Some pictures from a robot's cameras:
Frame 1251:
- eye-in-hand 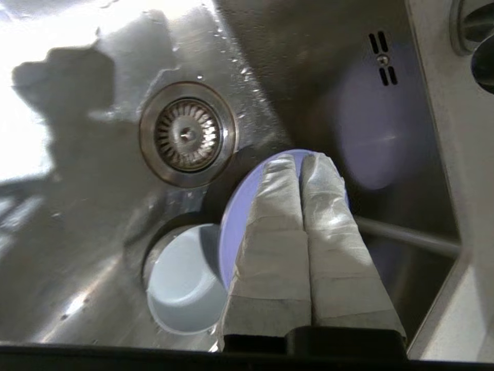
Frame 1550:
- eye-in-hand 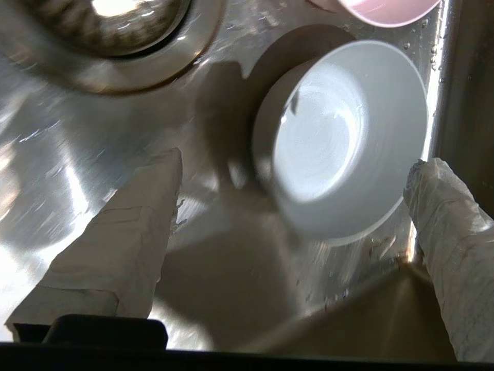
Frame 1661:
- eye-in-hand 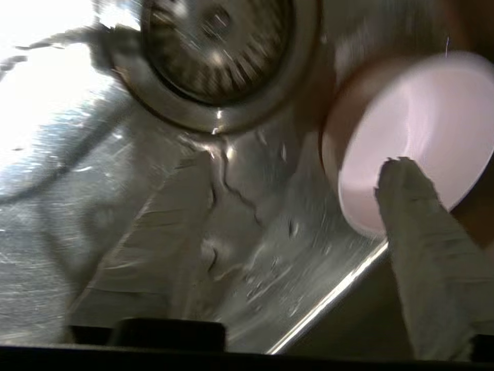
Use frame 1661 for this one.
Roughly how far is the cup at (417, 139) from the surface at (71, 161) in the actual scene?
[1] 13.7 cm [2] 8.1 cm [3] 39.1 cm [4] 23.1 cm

[4] 23.1 cm

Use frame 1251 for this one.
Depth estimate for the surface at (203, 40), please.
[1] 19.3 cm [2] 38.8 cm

[2] 38.8 cm

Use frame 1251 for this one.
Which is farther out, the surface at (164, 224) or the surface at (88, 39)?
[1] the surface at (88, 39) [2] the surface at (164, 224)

[2] the surface at (164, 224)

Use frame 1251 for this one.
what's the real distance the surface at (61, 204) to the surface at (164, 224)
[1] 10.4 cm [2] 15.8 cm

[1] 10.4 cm

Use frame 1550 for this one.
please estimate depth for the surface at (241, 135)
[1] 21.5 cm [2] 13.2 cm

[1] 21.5 cm

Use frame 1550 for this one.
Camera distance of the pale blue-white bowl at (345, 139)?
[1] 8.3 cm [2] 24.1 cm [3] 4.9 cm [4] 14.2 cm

[2] 24.1 cm

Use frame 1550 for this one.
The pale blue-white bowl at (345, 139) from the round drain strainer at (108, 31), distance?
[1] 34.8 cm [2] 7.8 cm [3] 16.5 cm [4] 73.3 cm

[3] 16.5 cm

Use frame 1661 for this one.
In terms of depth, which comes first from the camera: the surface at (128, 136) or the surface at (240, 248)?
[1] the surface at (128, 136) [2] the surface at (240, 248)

[1] the surface at (128, 136)

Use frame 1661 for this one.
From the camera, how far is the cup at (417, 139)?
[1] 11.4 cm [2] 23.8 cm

[2] 23.8 cm

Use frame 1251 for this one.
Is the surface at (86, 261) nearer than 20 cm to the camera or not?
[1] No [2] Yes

[1] No

